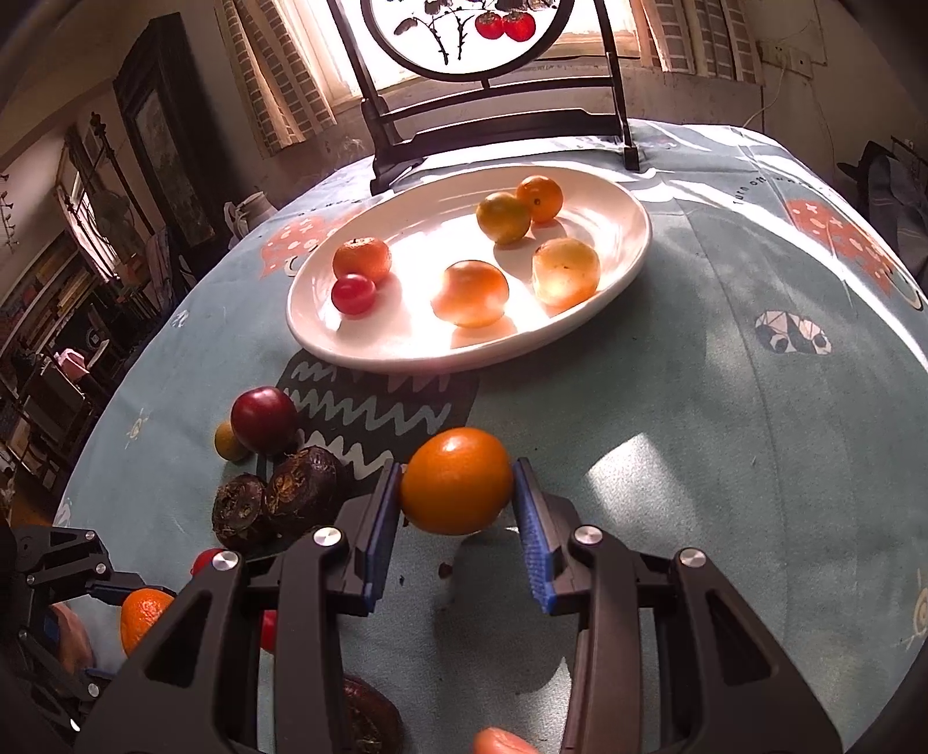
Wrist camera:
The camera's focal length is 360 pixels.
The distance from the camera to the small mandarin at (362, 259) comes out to 236 mm.
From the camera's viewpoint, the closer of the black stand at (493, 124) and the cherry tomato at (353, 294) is the cherry tomato.
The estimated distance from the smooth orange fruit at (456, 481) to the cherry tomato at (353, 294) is 163 mm.
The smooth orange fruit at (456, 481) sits 102 mm from the camera.
